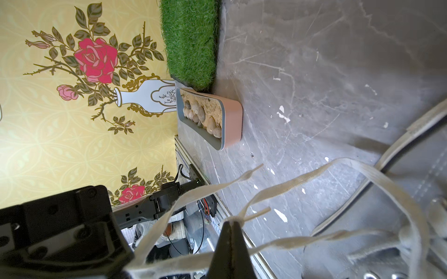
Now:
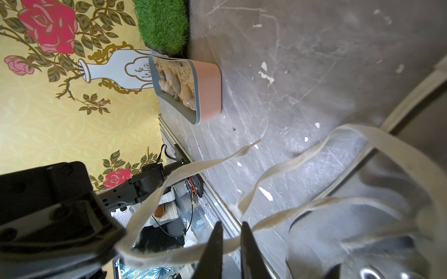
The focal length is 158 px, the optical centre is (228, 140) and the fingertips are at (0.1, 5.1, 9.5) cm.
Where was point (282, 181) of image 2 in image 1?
[296, 205]
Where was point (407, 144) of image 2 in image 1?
[393, 181]
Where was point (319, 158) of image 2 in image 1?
[329, 186]
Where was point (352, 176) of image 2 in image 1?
[355, 202]
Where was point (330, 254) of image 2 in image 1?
[339, 270]
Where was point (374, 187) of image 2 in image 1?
[373, 212]
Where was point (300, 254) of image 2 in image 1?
[314, 270]
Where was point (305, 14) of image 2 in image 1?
[315, 78]
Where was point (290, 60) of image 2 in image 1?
[303, 107]
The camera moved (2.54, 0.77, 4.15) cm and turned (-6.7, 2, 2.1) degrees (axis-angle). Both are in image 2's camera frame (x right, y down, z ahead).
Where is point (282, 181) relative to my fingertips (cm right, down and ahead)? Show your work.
Match in image 1: (296, 205)
Lens distortion: small
Without the rotation = (296, 205) rotated by (6.7, -2, -2.1) degrees = (289, 181)
Parallax in x = 289 - 282 = 7 px, too small to triangulate
Depth ≈ 19.7 cm
Right of the camera ≈ 6.8 cm
Down from the camera ≈ 4.9 cm
Offset = (right, down, depth) - fingertips = (6.8, 4.9, 19.7) - (0.1, 5.1, 9.5) = (6.7, -0.2, 10.2) cm
Is that point where the fingertips would close? no
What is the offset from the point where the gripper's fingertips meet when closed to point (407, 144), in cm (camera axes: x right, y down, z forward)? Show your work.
Match in image 1: (393, 181)
Lens distortion: small
Without the rotation = (393, 181) rotated by (6.7, -2, -2.1) degrees = (380, 155)
Parallax in x = 380 - 407 = -27 px
Pixels from centre = 380 - 228 = 152 px
Depth = (focal length · move right - pixels from centre · move ahead) / parallax = (158 · 2.54 - 152 · 4.15) / (-27) = (401.32 - 630.8) / (-27) = -229.48 / (-27) = 8.5 cm
Right of the camera = (x - centre x) · depth / focal length = (407 - 228) · 8.5 / 158 = 9.6 cm
Down from the camera = (y - centre y) · depth / focal length = (144 - 140) · 8.5 / 158 = 0.2 cm
Offset = (right, down, depth) - fingertips = (9.6, 0.2, 8.5) - (0.1, 5.1, 9.5) = (9.5, -4.9, -1.0) cm
Is that point where the fingertips would close? no
